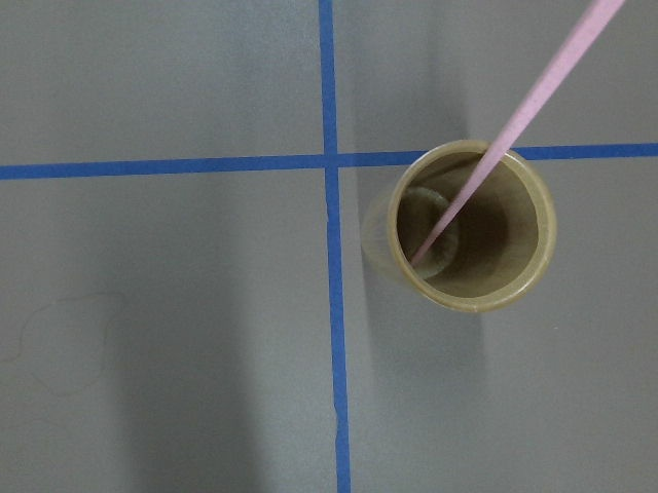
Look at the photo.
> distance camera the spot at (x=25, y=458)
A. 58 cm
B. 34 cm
B.
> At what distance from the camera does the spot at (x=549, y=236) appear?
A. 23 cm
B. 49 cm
A.
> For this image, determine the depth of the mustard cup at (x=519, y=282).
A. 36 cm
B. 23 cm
B.
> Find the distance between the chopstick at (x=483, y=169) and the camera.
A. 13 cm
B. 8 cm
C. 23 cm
C.
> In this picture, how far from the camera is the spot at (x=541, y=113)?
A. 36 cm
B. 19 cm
A.
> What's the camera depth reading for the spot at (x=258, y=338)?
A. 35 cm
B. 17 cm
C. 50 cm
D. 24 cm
A.
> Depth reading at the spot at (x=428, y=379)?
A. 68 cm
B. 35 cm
B.
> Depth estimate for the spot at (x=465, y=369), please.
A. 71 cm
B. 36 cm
B.
